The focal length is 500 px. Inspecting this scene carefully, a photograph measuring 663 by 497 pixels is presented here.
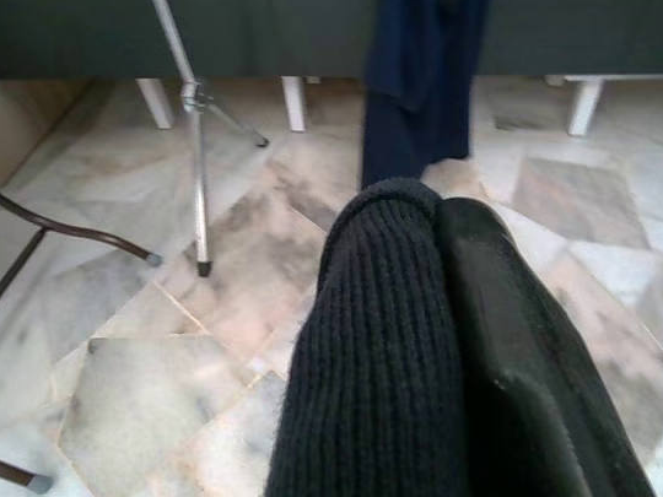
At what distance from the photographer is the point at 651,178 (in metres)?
1.109

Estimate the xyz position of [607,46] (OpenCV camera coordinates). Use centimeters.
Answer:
(55.4, -40.7, 97.0)

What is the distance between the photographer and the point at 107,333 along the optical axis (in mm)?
977

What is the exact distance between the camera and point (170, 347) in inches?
37.02

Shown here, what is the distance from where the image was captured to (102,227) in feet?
3.858

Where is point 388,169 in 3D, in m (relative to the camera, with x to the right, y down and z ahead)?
(0.105, -0.144, 0.909)

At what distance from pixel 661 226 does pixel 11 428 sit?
129.9cm

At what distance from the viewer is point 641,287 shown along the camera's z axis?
0.927m

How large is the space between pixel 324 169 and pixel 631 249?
0.705m

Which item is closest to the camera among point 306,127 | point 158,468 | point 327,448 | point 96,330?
point 327,448

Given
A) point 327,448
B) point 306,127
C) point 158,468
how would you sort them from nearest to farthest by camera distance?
point 327,448 → point 158,468 → point 306,127

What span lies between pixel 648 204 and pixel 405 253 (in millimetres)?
1209

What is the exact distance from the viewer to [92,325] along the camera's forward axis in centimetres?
99.1

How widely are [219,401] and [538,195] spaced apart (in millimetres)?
804

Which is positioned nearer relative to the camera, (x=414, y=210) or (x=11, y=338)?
(x=414, y=210)

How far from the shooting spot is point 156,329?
0.970m

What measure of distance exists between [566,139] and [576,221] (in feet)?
0.953

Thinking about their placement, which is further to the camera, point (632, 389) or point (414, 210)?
point (632, 389)

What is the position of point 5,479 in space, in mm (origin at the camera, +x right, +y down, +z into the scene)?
(-485, 344, 760)

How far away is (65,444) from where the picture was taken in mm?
841

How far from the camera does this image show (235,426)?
83.0 centimetres

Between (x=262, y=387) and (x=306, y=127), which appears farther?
(x=306, y=127)

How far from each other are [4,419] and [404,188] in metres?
1.030
